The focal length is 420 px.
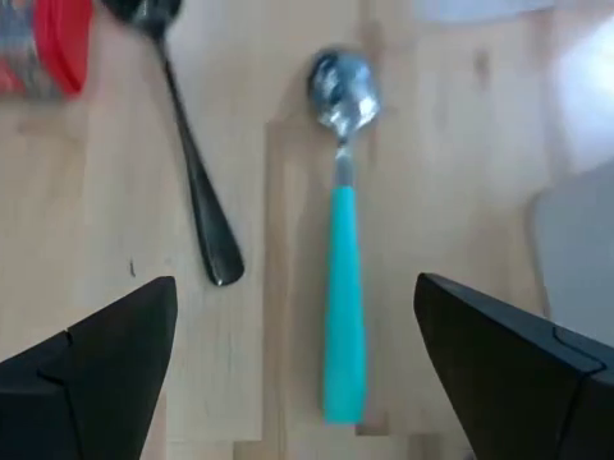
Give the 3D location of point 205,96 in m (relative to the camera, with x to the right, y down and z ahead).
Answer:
(-0.053, -0.070, 0.212)

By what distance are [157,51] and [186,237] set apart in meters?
0.10

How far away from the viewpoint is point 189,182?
20.2 cm

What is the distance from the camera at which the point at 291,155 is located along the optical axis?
21.6 centimetres

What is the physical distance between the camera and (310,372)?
0.655ft

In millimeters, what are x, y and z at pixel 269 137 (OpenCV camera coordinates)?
(-20, -48, 216)

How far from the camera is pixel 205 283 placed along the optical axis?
0.643 feet

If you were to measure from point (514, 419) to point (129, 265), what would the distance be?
0.17 m

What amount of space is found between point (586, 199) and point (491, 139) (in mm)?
61

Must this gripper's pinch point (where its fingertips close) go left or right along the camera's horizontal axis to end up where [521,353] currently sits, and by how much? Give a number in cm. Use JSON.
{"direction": "right", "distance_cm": 3.6}

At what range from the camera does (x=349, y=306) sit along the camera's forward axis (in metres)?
0.20

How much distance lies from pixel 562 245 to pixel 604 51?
14.4 cm

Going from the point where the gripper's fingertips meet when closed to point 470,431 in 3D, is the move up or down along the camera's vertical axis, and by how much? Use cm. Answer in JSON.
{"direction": "down", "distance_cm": 2.4}

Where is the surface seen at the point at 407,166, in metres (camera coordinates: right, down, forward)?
(0.053, -0.034, 0.230)

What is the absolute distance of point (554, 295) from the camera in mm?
223

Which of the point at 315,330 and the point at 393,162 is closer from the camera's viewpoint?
the point at 315,330

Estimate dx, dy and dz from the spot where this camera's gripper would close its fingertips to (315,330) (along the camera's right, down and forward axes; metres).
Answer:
(0.004, 0.031, 0.094)

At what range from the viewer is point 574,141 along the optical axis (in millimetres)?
256

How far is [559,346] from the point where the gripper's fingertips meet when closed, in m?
0.06

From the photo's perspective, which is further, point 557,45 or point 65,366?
point 557,45

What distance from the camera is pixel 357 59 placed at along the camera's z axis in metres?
0.23

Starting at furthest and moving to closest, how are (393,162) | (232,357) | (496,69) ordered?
(496,69)
(393,162)
(232,357)

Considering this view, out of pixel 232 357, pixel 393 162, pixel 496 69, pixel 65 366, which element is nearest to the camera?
pixel 65 366

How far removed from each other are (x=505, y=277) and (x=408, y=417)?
0.09 meters

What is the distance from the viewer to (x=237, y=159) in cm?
21.0

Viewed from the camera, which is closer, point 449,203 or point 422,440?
point 422,440

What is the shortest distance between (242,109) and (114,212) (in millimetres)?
84
